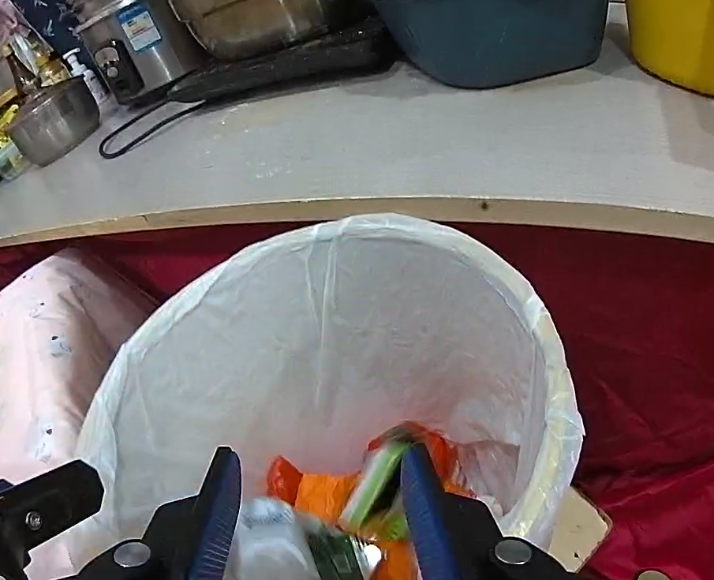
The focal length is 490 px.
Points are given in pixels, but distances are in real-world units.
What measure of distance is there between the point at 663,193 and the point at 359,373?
9.81 inches

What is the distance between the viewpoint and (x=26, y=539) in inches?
3.87

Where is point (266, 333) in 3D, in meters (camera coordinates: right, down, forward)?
(-0.063, 0.030, 0.334)

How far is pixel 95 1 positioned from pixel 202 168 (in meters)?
0.492

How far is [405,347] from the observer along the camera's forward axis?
1.122 ft

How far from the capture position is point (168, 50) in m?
0.666

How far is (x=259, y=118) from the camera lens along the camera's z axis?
46.8cm

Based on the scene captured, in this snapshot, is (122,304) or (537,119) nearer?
(537,119)

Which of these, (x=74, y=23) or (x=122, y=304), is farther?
(x=74, y=23)

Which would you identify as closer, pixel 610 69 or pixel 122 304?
pixel 610 69

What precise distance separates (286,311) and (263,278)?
0.029m

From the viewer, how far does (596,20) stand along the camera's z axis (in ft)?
1.062

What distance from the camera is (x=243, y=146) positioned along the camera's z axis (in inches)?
16.62

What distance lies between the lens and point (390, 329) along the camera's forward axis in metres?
0.335

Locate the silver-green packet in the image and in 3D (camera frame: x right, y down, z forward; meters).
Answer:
(310, 560), at (-0.022, 0.136, 0.220)

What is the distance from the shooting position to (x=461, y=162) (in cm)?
29.2

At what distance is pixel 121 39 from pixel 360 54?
0.450 m

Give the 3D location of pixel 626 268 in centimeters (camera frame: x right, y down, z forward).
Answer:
(22.3, -2.2, 36.3)
